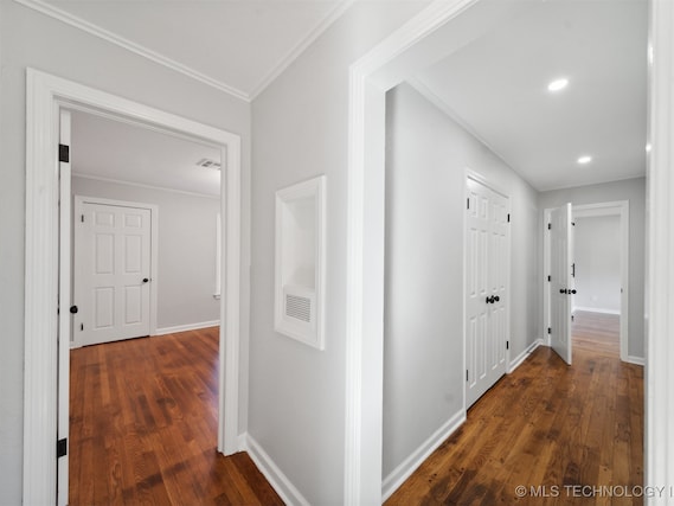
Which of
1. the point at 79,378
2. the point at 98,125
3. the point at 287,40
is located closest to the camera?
the point at 287,40

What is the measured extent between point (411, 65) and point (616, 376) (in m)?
4.23

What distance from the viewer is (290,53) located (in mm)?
1578

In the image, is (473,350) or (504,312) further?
(504,312)

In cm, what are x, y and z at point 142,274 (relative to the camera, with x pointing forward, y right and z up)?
(475, -319, -36)

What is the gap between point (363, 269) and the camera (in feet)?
3.86

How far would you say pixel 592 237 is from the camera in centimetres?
690

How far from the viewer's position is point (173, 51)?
1649 millimetres

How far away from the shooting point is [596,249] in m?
6.84

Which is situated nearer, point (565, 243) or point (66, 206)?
point (66, 206)

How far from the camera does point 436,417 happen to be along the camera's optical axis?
1.96 m

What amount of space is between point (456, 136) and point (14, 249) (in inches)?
110

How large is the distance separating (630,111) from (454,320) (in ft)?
6.98

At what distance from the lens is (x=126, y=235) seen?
180 inches

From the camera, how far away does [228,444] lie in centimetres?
193

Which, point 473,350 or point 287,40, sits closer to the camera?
point 287,40

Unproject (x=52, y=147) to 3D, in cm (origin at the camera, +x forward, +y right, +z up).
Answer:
(143, -138, 51)

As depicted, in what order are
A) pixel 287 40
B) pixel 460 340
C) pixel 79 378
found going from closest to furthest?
pixel 287 40
pixel 460 340
pixel 79 378

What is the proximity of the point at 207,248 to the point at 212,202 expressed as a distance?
0.91m

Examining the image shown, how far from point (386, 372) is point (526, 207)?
3.53 meters

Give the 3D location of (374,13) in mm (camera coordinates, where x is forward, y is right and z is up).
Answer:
(1118, 164, 986)

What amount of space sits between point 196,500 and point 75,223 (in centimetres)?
433

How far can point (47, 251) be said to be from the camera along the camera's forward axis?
1.40m
